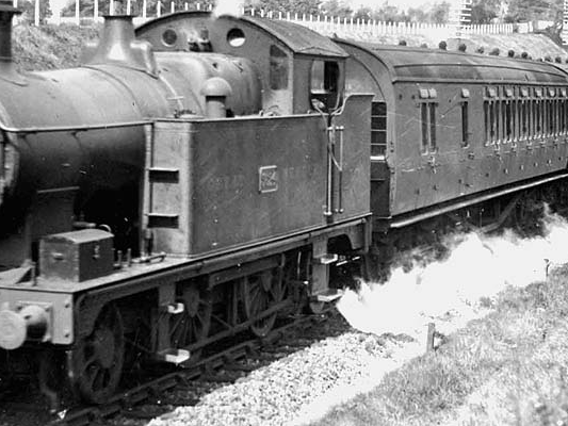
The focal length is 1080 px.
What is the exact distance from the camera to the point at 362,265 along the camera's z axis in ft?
42.5

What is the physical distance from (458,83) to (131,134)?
7.22m

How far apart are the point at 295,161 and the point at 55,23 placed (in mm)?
18539

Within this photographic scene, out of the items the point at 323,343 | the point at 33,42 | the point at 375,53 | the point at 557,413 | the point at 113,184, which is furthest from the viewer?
the point at 33,42

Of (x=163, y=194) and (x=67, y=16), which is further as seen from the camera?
(x=67, y=16)

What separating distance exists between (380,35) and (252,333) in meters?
27.0

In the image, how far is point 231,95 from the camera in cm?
974

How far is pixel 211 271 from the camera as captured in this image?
29.0 feet

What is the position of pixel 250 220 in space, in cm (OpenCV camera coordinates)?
(-28, 7, 936)

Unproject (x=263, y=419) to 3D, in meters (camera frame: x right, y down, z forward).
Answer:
(-0.15, 1.57, 8.39)

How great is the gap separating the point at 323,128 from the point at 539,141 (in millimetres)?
8475

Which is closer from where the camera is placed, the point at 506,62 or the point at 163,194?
the point at 163,194

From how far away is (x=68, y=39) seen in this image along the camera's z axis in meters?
26.3

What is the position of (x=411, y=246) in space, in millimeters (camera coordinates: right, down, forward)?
(1684, 440, 14281)

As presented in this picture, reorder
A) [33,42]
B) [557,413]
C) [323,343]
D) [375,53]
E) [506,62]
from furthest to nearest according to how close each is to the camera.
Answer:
1. [33,42]
2. [506,62]
3. [375,53]
4. [323,343]
5. [557,413]

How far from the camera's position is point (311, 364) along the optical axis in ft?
32.2

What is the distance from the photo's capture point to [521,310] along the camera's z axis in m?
11.8

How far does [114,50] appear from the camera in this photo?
9100mm

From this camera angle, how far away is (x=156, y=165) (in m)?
8.48

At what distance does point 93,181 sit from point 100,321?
1039 mm

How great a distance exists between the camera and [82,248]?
291 inches

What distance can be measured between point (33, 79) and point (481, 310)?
6523 millimetres

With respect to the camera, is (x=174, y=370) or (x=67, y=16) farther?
(x=67, y=16)
